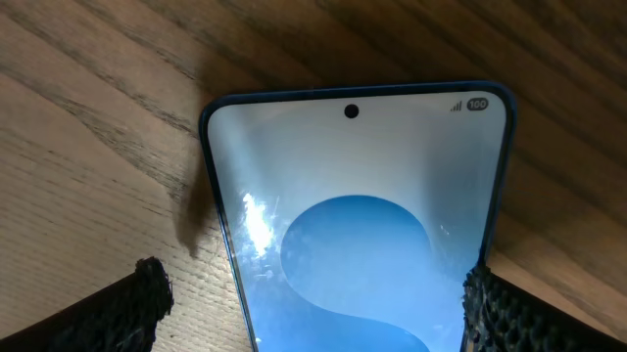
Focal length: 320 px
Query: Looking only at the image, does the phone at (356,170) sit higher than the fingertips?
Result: Yes.
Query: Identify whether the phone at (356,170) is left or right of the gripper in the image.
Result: Right!
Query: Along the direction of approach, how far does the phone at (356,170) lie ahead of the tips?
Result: About 0.9 centimetres.
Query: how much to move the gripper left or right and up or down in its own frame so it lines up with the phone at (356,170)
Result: Right 1.2 centimetres, then up 3.5 centimetres.
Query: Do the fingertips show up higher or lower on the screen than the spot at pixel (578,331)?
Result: Higher.
